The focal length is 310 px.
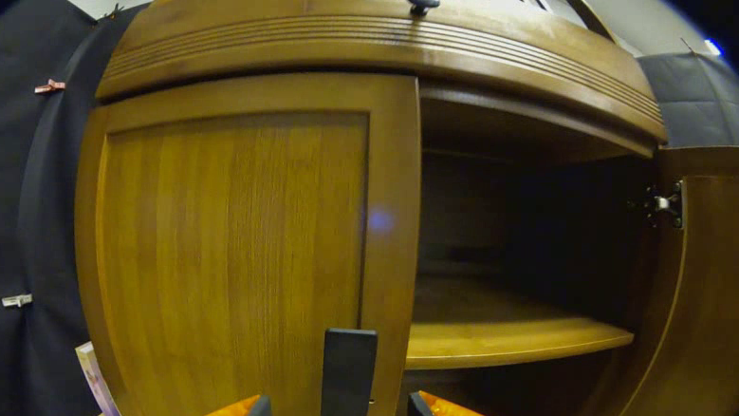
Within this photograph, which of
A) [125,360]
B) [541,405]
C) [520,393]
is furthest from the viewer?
[520,393]

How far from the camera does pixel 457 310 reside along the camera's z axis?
1.053 feet

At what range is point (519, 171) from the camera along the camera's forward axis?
53.6 cm

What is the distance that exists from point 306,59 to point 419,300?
317 mm

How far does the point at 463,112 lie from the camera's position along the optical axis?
24.0 centimetres

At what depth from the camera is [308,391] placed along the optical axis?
0.614ft

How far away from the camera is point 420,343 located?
8.86 inches

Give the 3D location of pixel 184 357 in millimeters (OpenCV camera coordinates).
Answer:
(-147, 131, 180)

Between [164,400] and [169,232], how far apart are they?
0.183 meters

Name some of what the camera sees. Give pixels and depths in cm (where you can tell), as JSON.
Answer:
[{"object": "dark vertical handle", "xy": [346, 398], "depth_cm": 15.4}, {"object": "book", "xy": [97, 384]}, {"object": "inner shelf", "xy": [509, 336], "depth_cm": 23.7}, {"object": "drawer knob", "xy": [421, 1]}, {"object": "wooden shoe cabinet", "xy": [264, 32], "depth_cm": 19.1}]

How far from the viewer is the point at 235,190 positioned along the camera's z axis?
7.48 inches

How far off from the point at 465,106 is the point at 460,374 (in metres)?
0.623

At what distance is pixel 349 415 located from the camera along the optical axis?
153 millimetres

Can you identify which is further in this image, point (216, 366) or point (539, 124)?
point (539, 124)

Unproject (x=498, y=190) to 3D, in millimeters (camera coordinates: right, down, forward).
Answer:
(252, -46, 557)

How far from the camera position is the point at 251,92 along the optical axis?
7.45 inches

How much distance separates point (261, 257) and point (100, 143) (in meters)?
0.187

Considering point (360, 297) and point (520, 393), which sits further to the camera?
point (520, 393)
